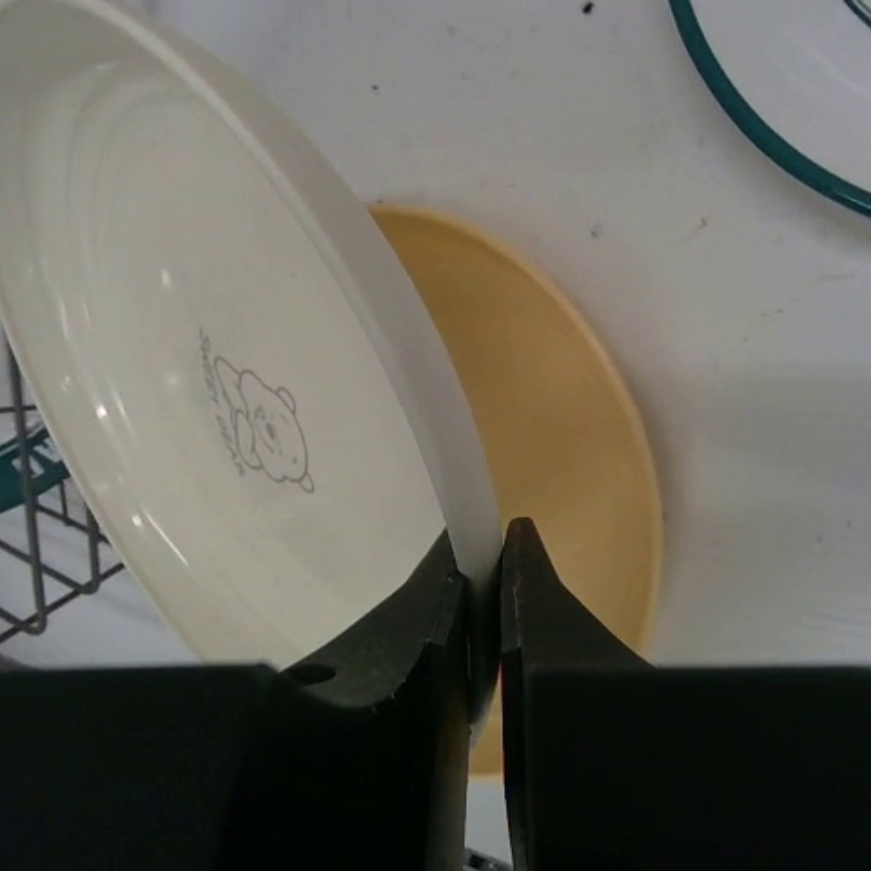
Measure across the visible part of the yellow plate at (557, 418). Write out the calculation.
True span ≈ 13.7 cm
Edge pixels: (468, 226), (645, 639)
Apparent span = √((645 − 468)² + (639 − 226)²) = 449 px
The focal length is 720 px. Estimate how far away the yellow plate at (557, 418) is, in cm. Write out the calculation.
Depth = focal length × true span / apparent span = 720 × 13.7 / 449 = 22.0 cm
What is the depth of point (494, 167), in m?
0.226
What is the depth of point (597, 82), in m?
0.204
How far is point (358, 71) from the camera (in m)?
0.245
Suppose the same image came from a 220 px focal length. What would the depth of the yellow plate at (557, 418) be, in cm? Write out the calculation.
Depth = focal length × true span / apparent span = 220 × 13.7 / 449 = 6.7 cm
